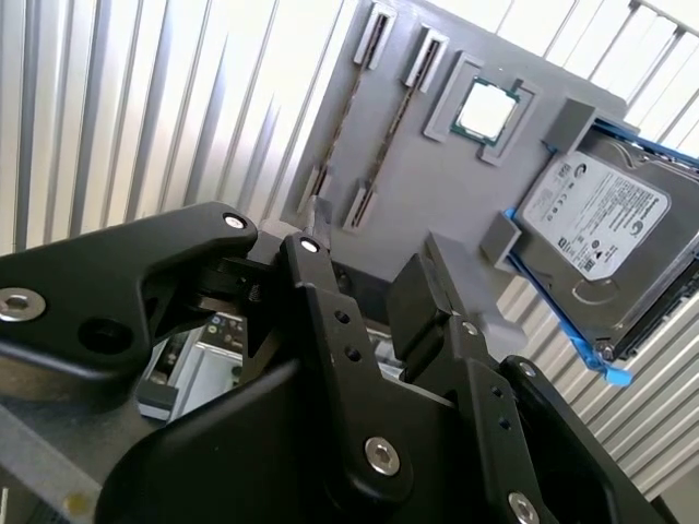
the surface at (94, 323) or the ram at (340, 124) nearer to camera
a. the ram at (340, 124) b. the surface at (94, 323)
b
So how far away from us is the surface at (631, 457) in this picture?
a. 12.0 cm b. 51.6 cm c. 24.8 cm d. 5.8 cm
b
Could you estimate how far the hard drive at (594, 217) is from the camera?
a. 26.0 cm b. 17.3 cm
a
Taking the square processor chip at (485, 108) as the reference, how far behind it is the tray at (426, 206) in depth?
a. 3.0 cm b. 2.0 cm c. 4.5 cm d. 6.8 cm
c
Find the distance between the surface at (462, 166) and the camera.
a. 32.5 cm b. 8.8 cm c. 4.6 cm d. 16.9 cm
a
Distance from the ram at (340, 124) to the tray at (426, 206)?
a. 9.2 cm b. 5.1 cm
a
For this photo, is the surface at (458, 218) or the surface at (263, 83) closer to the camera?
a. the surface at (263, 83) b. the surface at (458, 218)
a
